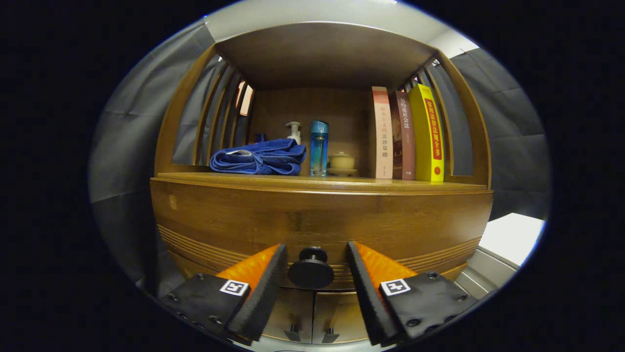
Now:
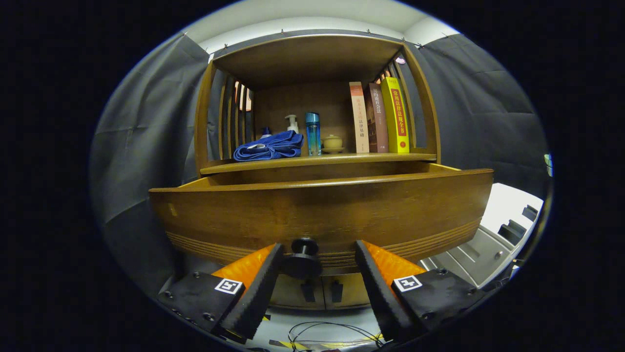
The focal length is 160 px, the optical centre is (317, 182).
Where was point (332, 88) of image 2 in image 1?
[349, 97]
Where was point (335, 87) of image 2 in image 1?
[352, 95]
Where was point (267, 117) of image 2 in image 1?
[265, 122]
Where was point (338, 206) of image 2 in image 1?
moved
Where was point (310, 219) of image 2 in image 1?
moved
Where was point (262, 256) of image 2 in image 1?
on the gripper
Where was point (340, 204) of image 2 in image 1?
moved
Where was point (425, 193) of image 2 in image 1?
moved
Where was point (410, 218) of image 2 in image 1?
moved
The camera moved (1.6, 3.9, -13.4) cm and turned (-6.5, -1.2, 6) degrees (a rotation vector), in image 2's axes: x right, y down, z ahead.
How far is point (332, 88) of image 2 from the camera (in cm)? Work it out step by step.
In image 1: (349, 97)
Lens distortion: too large to triangulate
Estimated depth: about 60.2 cm
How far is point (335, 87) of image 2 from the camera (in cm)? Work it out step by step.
In image 1: (352, 95)
Lens distortion: too large to triangulate
Estimated depth: about 59.9 cm
